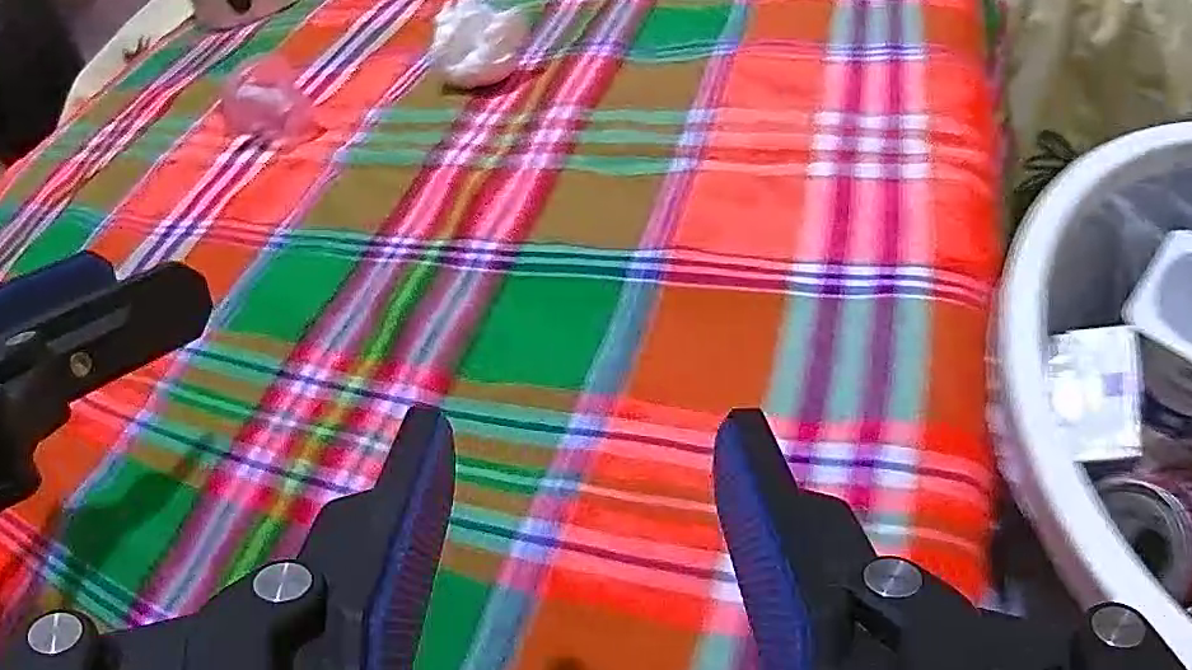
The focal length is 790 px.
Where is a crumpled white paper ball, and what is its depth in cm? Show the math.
Position in the image: (478, 38)
Endpoints: (432, 37), (524, 51)
Size in the image = √((524 - 432)² + (51 - 37)²) = 93 px
Actual size ≈ 4.3 cm
Depth = focal length · actual size / size in the image = 790 · 4.3 / 93 = 36.5 cm
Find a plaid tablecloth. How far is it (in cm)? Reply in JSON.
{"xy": [597, 261], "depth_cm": 26.1}
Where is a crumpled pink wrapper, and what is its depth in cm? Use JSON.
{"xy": [269, 102], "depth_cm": 36.3}
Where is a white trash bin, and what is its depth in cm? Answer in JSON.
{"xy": [1023, 362], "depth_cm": 18.7}
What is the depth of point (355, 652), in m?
0.07
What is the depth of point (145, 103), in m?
0.47
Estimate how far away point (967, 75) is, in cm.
29.9
